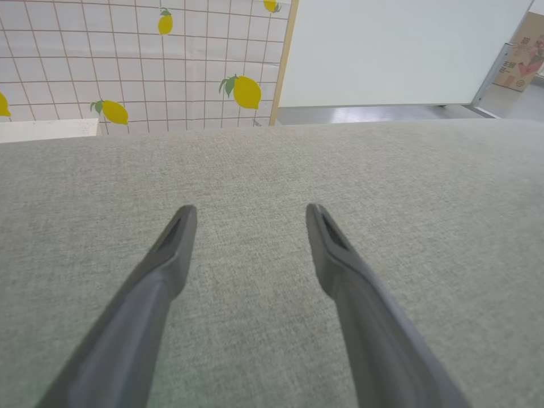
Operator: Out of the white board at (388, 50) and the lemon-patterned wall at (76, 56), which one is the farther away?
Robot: It's the white board.
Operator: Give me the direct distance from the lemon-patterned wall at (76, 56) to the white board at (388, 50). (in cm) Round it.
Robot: I'd say 100 centimetres.
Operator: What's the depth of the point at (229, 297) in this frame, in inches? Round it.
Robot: The camera is 4 inches from the point at (229, 297).
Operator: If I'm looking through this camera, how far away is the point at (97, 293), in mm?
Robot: Approximately 99 millimetres.
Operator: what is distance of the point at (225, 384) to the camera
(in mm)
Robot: I'd say 87 millimetres.
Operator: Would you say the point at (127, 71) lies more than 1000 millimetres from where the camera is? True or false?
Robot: False.
